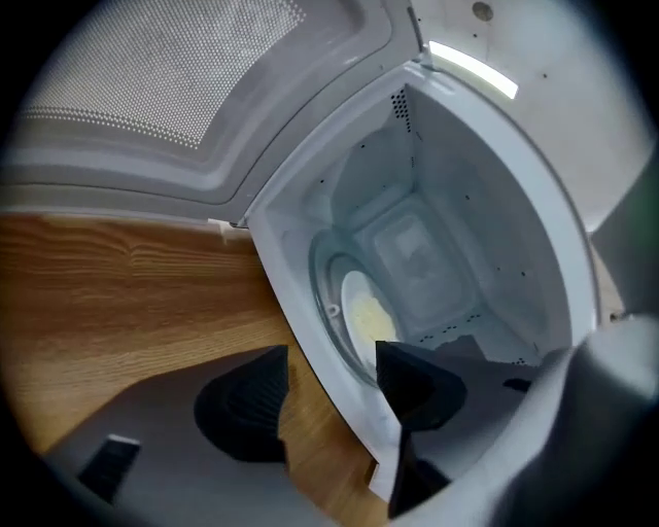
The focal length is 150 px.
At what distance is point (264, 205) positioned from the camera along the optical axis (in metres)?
0.145

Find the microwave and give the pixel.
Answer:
[484, 196]
